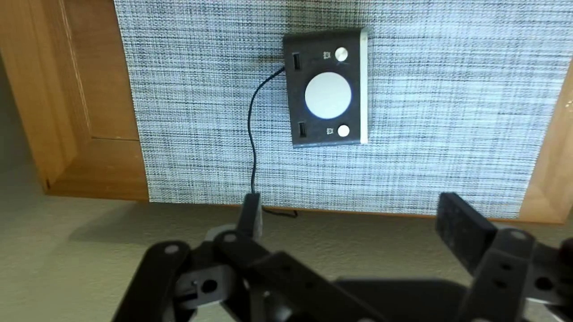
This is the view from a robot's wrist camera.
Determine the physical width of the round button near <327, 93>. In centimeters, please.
3.8 cm.
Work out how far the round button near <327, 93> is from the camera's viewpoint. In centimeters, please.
27.3 cm.
